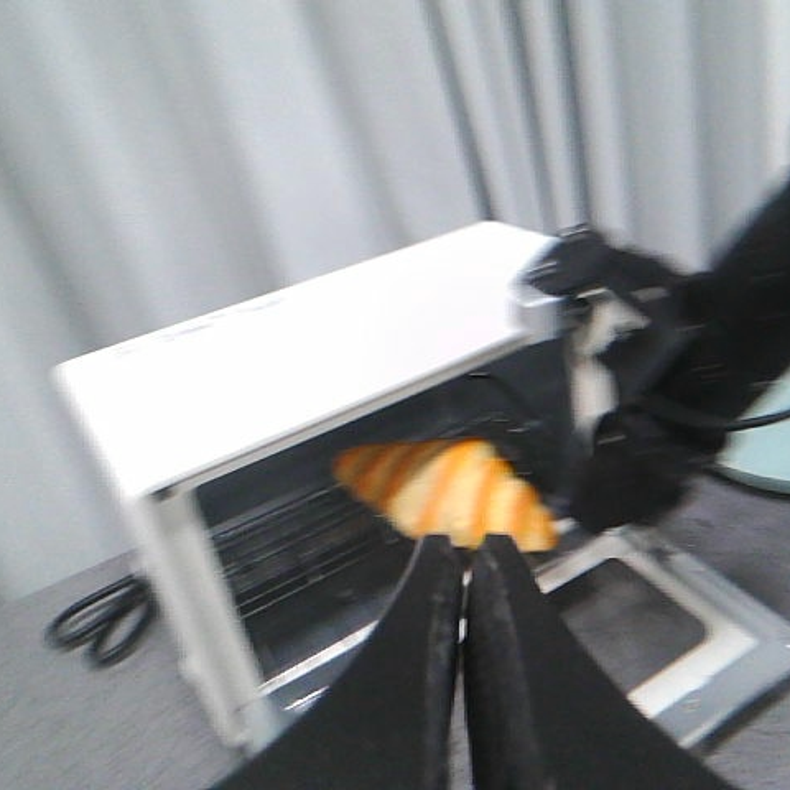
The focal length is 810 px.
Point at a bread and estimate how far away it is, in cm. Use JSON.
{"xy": [451, 486], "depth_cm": 48.6}
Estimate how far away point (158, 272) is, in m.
0.640
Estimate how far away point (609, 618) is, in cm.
52.4
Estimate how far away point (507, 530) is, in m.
0.479
